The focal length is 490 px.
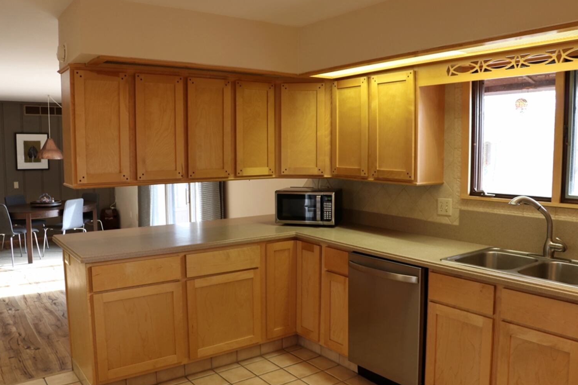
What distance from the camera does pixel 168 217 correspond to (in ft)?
23.8

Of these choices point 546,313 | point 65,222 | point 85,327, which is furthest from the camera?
point 65,222

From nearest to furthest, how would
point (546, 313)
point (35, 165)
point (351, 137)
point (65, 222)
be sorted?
point (546, 313)
point (351, 137)
point (65, 222)
point (35, 165)

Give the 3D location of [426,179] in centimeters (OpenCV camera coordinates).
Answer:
(88, -8, 315)

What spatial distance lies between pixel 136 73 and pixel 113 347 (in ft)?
5.63

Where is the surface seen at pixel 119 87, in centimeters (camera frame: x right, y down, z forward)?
(-109, -68, 319)

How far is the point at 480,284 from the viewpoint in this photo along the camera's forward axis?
2385 millimetres

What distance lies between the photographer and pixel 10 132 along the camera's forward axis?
27.3 ft

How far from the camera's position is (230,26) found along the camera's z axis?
3366 mm

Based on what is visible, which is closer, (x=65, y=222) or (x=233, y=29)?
(x=233, y=29)

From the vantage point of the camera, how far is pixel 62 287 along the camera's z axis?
552 cm

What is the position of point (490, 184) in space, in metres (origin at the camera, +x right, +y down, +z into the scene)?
(1.25, -0.05, 3.04)

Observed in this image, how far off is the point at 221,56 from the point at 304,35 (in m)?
0.69

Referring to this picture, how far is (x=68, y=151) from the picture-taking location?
3.18 metres

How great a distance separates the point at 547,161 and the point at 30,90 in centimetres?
661

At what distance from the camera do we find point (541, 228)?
2.73 meters

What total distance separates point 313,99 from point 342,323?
1.66m

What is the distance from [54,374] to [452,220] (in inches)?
110

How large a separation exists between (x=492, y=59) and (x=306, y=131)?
1507mm

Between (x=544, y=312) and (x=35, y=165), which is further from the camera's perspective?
(x=35, y=165)

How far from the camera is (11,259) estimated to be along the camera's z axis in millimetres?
6904

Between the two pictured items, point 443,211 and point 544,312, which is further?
point 443,211

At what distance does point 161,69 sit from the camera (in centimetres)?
333
